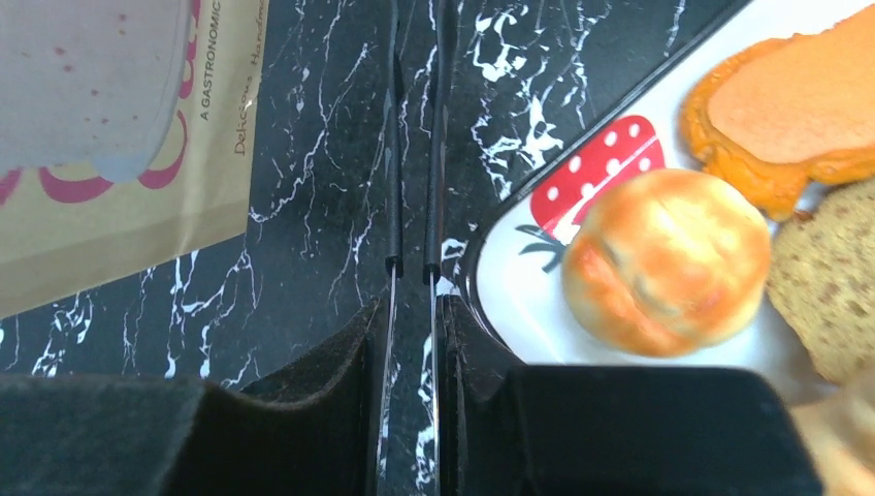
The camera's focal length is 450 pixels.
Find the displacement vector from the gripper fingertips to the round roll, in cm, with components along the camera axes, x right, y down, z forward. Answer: (9.3, -1.7, 1.5)
